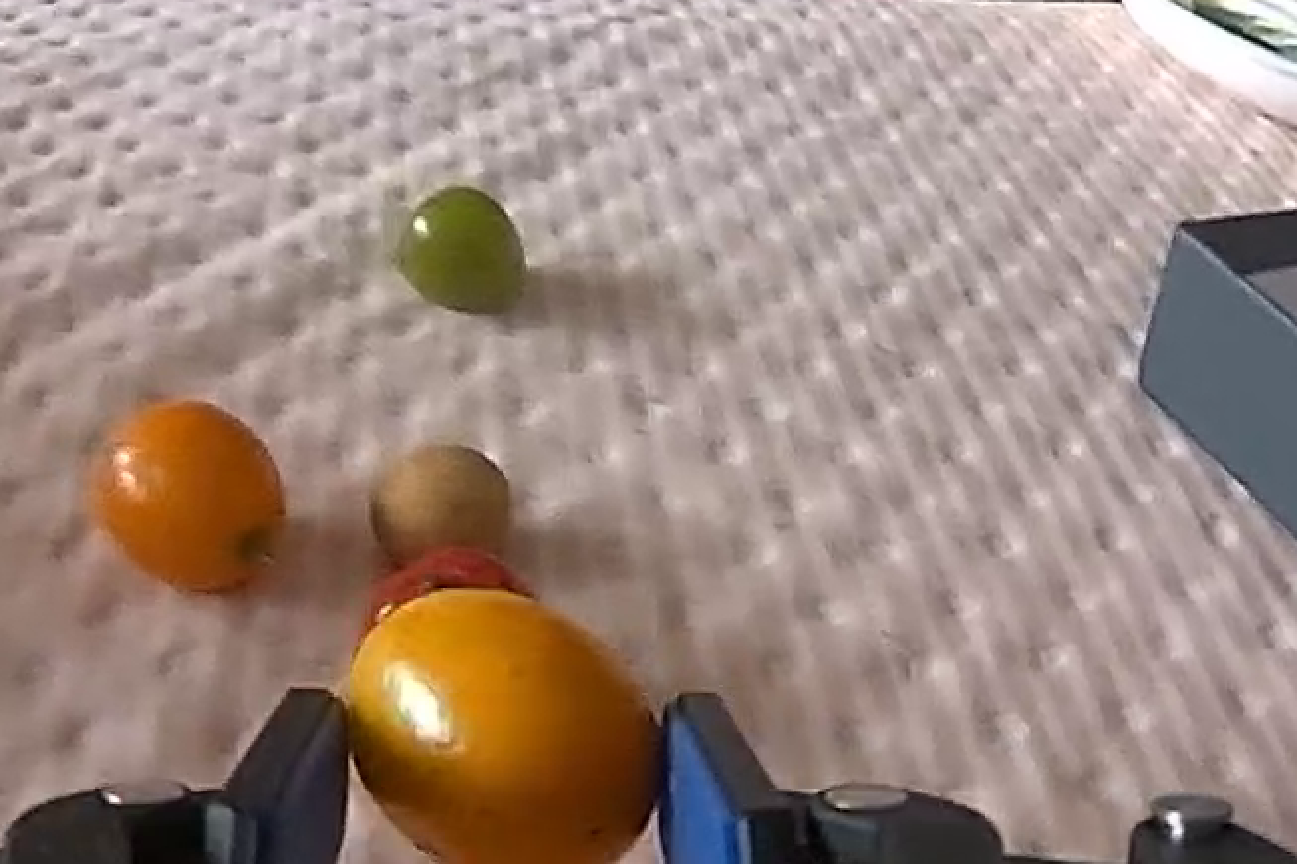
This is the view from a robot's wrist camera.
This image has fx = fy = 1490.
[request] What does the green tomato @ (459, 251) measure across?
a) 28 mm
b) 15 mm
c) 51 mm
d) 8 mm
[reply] a) 28 mm
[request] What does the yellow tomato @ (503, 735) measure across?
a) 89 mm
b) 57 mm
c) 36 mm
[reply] c) 36 mm
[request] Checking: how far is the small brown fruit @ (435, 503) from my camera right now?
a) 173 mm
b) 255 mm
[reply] b) 255 mm
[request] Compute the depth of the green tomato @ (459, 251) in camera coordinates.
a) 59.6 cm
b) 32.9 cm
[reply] b) 32.9 cm
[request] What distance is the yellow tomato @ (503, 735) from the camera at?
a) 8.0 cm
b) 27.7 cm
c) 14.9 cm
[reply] c) 14.9 cm
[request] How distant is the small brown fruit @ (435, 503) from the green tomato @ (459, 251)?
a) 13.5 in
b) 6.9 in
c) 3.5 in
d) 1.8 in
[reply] c) 3.5 in
